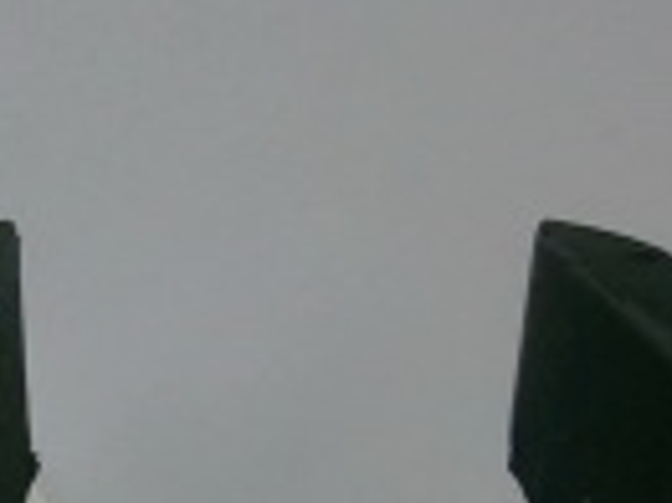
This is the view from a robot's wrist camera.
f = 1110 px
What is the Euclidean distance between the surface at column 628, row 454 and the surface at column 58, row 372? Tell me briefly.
Somewhere around 0.184 m.
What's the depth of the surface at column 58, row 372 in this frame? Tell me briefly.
Approximately 0.254 m.
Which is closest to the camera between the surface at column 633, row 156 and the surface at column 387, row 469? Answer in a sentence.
The surface at column 387, row 469 is the nearer one.
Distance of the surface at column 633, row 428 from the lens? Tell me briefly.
Approximately 0.092 m.
